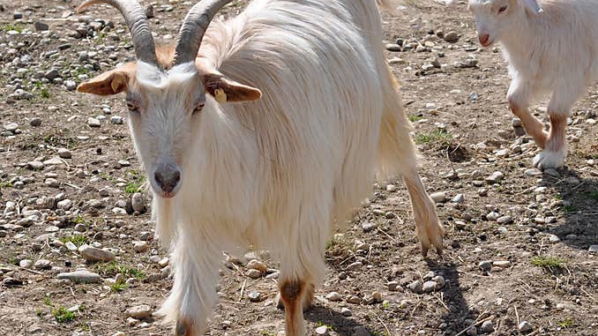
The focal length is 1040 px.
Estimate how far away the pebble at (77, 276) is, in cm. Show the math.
Endpoints: (57, 277), (101, 277)
Actual size ≈ 25.9 cm
Size in the image = 101 - 57 = 44 px
Depth = focal length × actual size / size in the image = 1040 × 25.9 / 44 = 612.2 cm
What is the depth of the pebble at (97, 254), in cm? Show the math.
Endpoints: (78, 251), (115, 258)
Actual size ≈ 22.5 cm
Size in the image = √((115 - 78)² + (258 - 251)²) = 38 px
Depth = focal length × actual size / size in the image = 1040 × 22.5 / 38 = 615.8 cm
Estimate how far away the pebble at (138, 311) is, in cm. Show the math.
Endpoints: (125, 314), (152, 309)
Actual size ≈ 15.0 cm
Size in the image = √((152 - 125)² + (314 - 309)²) = 27 px
Depth = focal length × actual size / size in the image = 1040 × 15.0 / 27 = 577.8 cm
